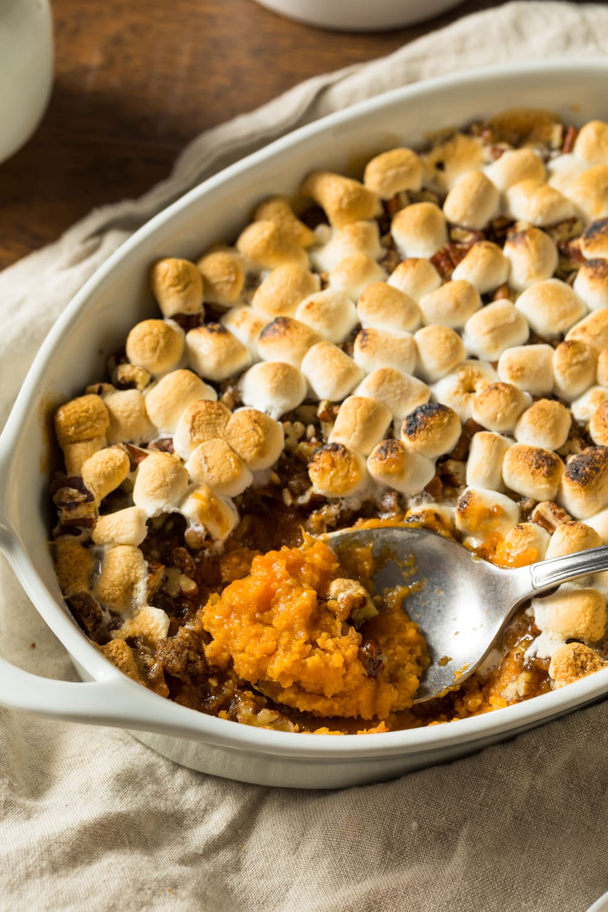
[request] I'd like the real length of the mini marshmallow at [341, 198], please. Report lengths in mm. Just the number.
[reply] 19
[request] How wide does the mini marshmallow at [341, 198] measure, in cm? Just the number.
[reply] 1.2
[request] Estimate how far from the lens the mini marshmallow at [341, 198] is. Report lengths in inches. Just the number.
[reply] 14.2
